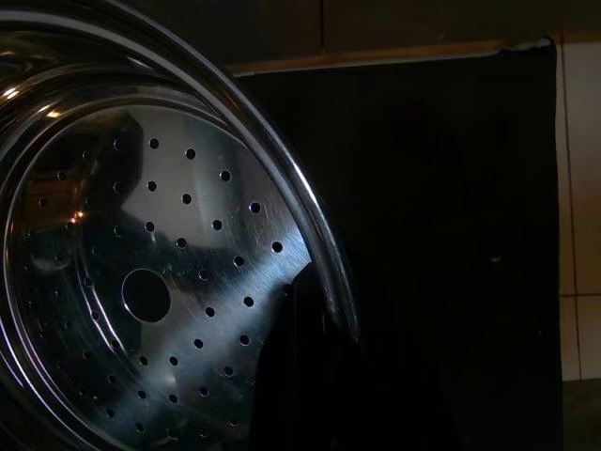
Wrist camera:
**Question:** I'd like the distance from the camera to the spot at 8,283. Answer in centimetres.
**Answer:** I'd say 19.5 centimetres.

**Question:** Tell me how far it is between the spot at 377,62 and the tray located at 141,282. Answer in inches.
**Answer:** Straight line: 19.4 inches.

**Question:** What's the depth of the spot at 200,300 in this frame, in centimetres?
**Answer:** The camera is 17.3 centimetres from the spot at 200,300.

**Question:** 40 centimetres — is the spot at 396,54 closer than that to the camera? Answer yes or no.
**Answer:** No.

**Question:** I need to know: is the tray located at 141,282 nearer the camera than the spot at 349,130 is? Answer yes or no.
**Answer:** Yes.

